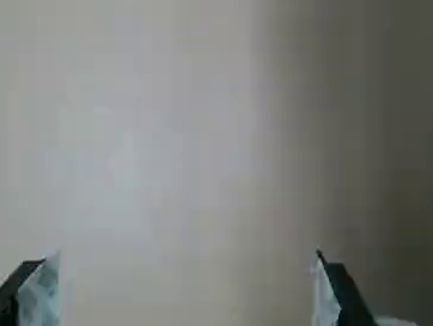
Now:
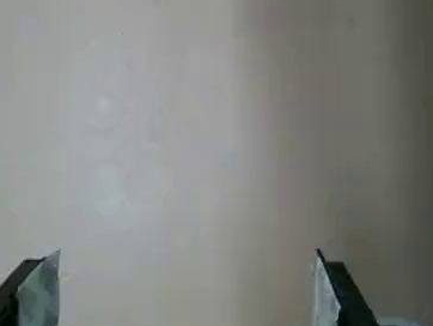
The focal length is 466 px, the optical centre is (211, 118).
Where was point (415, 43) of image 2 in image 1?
[405, 36]
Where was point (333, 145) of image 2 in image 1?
[331, 124]
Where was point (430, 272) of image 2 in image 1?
[414, 244]
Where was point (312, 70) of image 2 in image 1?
[315, 56]
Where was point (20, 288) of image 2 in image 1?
on the gripper
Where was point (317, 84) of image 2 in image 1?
[319, 68]
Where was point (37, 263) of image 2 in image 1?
on the gripper
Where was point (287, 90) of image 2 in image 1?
[293, 73]
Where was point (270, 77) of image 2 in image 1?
[278, 60]
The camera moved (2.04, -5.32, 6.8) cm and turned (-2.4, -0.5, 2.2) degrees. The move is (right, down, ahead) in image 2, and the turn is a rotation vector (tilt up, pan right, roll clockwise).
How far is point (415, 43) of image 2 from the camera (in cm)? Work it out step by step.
In image 1: (405, 36)
Lens distortion: small
Without the rotation = (405, 36) rotated by (2.4, 0.5, -2.2) degrees = (408, 8)
Parallax in y = 8 - 43 = -35 px
Pixels from centre = 8 - 118 = -110 px
Depth = (focal length * move down - pixels from centre * move ahead) / parallax = (466 * (-5.32) - (-110) * 6.8) / (-35) = (-2479.12 - (-748)) / (-35) = -1731.12 / (-35) = 49.5 cm
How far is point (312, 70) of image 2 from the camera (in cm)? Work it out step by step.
In image 1: (315, 56)
Lens distortion: small
Without the rotation = (315, 56) rotated by (2.4, 0.5, -2.2) degrees = (317, 32)
Parallax in y = 32 - 70 = -38 px
Pixels from centre = 32 - 118 = -86 px
Depth = (focal length * move down - pixels from centre * move ahead) / parallax = (466 * (-5.32) - (-86) * 6.8) / (-38) = (-2479.12 - (-584.8)) / (-38) = -1894.32 / (-38) = 49.9 cm
